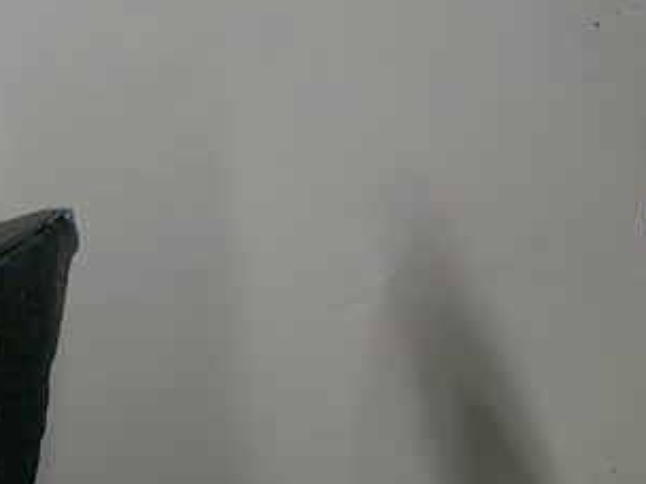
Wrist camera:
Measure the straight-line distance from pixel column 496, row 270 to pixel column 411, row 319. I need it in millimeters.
20 millimeters
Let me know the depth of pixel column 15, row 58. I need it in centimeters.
22.8 centimeters
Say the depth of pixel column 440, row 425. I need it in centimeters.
14.4 centimeters
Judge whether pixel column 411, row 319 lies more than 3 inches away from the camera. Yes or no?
yes
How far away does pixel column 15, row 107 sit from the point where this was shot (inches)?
8.4 inches
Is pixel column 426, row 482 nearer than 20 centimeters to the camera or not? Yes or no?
yes
